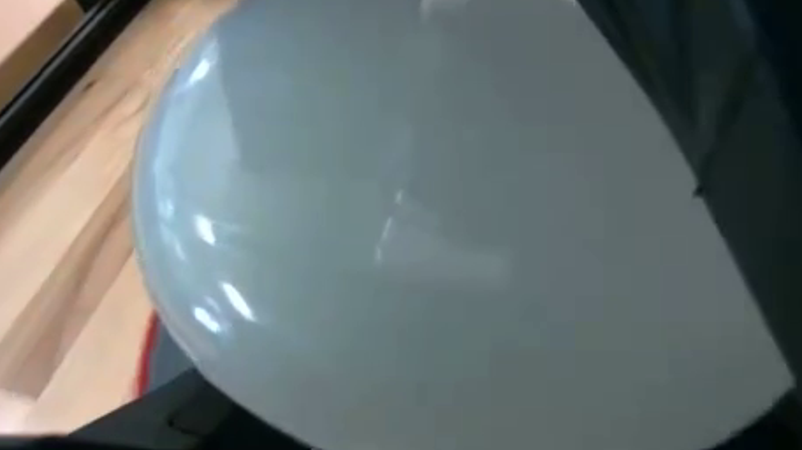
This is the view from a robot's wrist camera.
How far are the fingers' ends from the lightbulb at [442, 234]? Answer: 49 mm.
